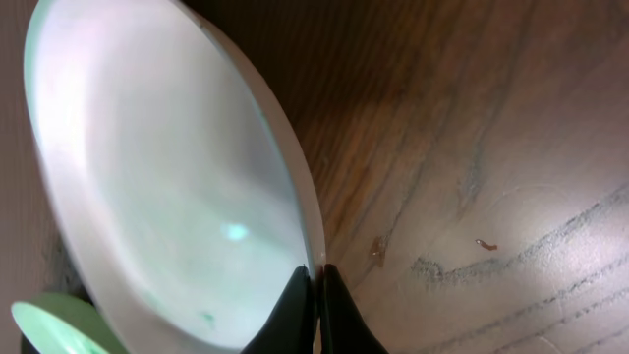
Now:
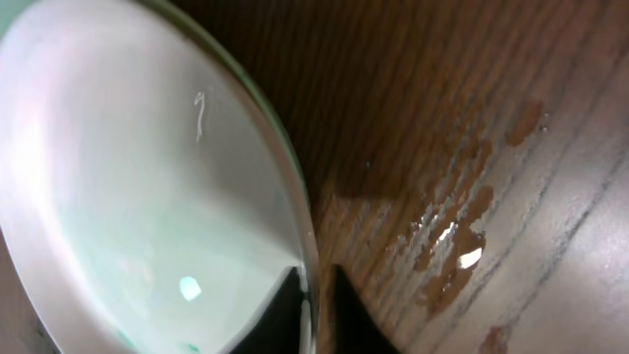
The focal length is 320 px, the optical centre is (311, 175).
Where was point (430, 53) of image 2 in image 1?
[335, 41]
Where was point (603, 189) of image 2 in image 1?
[437, 139]
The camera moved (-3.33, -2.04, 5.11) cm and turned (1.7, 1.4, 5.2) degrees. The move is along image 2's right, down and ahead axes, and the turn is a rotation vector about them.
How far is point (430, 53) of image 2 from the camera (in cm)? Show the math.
Match in image 1: (335, 41)
Lens distortion: small
Corrected for the turn = (335, 41) rotated by (-1.7, -1.4, -5.2) degrees = (315, 51)
Shift in x = 315 - 430 = -115 px
Pixels from centre = 315 - 311 = 4 px
Depth = (focal length × move right - pixels from centre × move ahead) / shift = (320 × (-3.33) - 4 × 5.11) / (-115) = (-1065.6 - 20.44) / (-115) = -1086.04 / (-115) = 9.4 cm
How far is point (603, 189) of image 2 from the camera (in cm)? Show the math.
Match in image 1: (437, 139)
Lens distortion: small
Corrected for the turn = (437, 139) rotated by (-1.7, -1.4, -5.2) degrees = (424, 138)
Shift in x = 424 - 603 = -179 px
Pixels from centre = 424 - 311 = 113 px
Depth = (focal length × move right - pixels from centre × move ahead) / shift = (320 × (-3.33) - 113 × 5.11) / (-179) = (-1065.6 - 577.43) / (-179) = -1643.03 / (-179) = 9.2 cm
